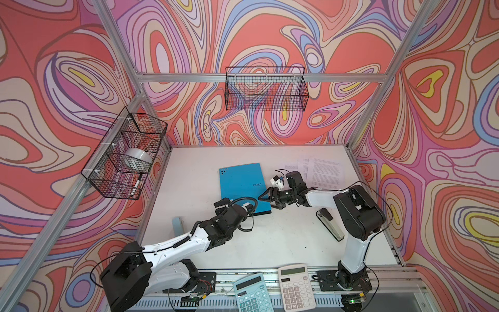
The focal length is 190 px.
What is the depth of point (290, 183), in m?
0.819
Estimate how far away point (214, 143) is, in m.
1.273
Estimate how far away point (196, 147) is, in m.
1.279
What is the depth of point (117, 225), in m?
0.801
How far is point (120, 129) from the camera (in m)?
0.762
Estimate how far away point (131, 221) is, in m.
0.885
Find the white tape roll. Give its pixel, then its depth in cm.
(142, 154), 75.6 cm
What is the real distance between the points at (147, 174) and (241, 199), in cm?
41.6
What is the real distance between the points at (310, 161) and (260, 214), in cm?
47.8
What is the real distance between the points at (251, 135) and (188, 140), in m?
0.410
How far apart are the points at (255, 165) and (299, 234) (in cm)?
43.9
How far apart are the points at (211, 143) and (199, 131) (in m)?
0.121
